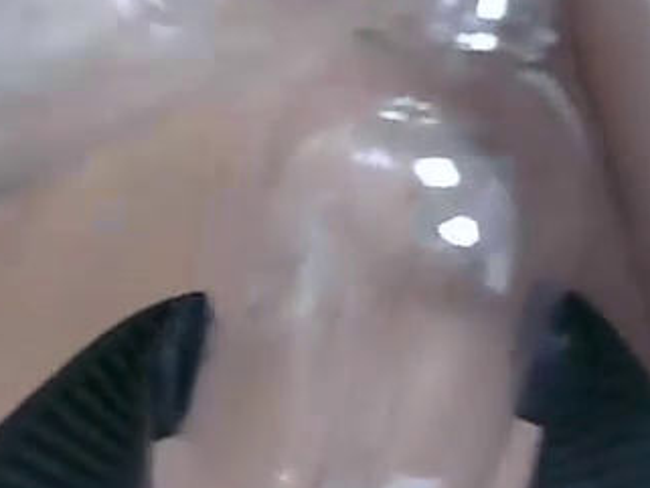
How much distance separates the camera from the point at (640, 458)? About 10.1 centimeters.
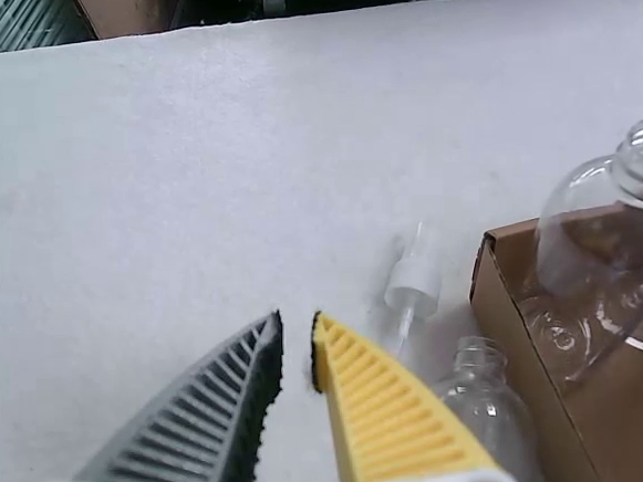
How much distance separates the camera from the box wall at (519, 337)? About 17.8 centimeters.
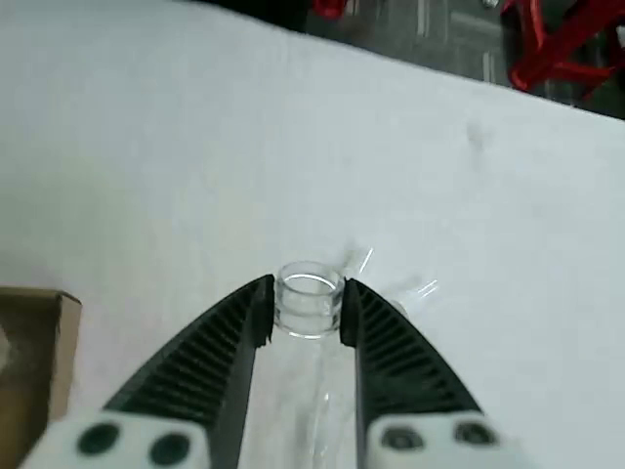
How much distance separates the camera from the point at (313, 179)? About 35.1 centimeters.
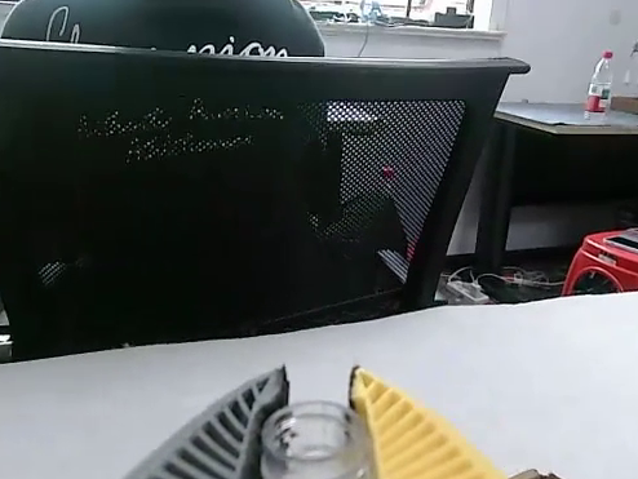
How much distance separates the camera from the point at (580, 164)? About 222.1 centimeters.
